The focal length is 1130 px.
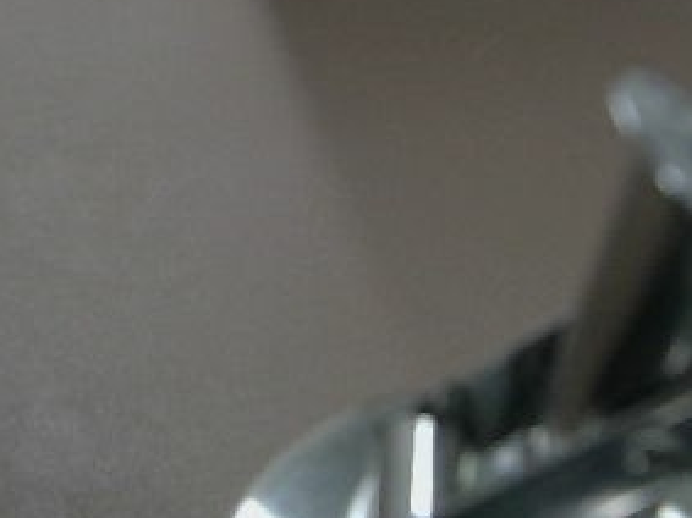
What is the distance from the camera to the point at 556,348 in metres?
0.162

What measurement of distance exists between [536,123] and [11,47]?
18.7 centimetres

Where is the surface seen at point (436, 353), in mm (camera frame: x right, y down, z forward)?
(25, 26, 321)

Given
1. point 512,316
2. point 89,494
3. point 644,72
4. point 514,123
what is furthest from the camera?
point 644,72

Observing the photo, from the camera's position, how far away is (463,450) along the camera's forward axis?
0.169 m

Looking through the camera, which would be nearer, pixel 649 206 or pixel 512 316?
pixel 649 206

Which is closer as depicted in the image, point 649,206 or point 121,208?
point 649,206

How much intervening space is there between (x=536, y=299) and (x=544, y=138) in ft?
0.259

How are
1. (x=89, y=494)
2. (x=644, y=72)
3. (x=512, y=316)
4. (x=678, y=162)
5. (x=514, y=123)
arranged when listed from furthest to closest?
1. (x=644, y=72)
2. (x=514, y=123)
3. (x=512, y=316)
4. (x=89, y=494)
5. (x=678, y=162)

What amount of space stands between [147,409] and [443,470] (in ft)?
0.458

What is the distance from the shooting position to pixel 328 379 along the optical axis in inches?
12.08

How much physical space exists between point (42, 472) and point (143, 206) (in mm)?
98

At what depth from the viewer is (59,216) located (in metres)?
0.333

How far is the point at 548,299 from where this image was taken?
34.3cm

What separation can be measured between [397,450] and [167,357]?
140mm

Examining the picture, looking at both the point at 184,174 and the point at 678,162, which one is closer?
the point at 678,162

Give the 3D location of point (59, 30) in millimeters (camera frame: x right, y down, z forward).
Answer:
(-103, -82, 396)

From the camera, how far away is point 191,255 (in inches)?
13.02

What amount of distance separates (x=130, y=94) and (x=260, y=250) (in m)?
0.082

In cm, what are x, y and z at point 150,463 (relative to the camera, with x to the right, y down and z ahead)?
(-4.8, 5.0, 27.9)

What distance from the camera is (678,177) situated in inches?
5.54

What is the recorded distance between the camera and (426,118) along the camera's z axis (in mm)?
396

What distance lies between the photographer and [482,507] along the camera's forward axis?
15.7cm
